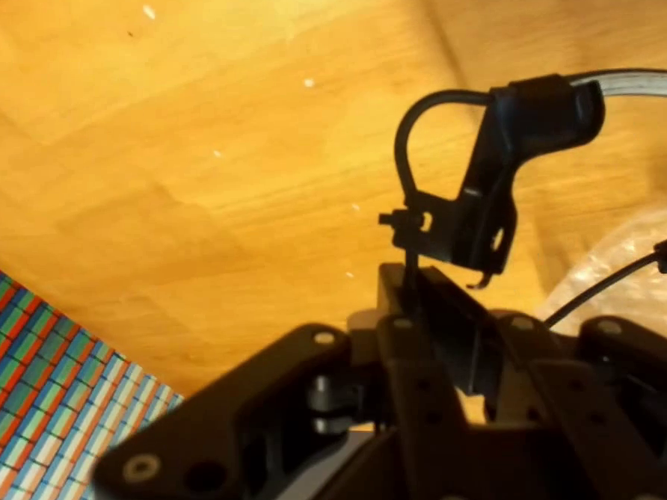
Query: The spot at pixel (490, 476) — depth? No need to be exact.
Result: around 8 cm
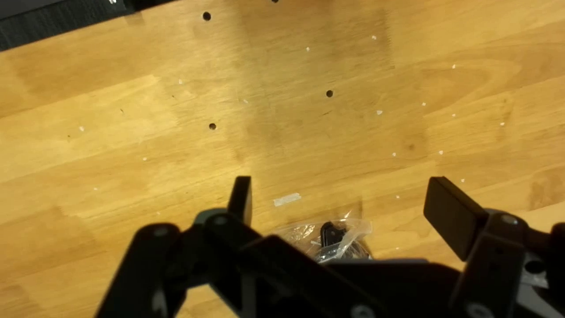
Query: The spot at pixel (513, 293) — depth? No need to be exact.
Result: around 8 cm
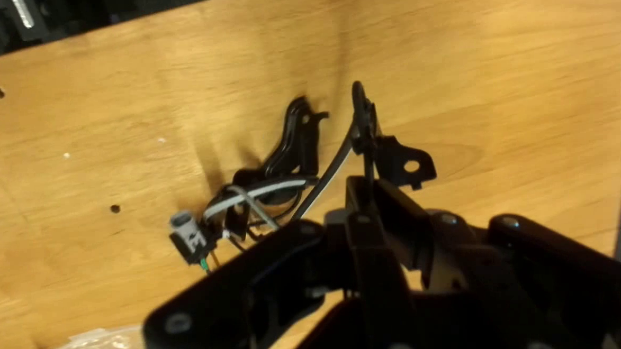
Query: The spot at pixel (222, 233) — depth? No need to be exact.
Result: around 38 cm
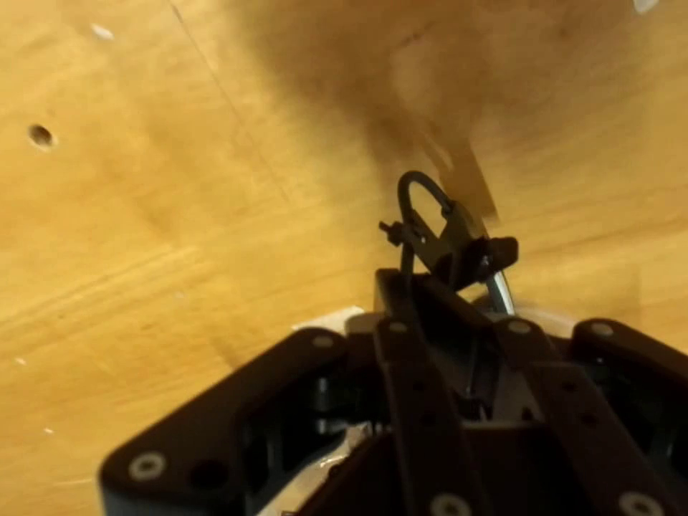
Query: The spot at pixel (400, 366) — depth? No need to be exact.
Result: around 10 cm
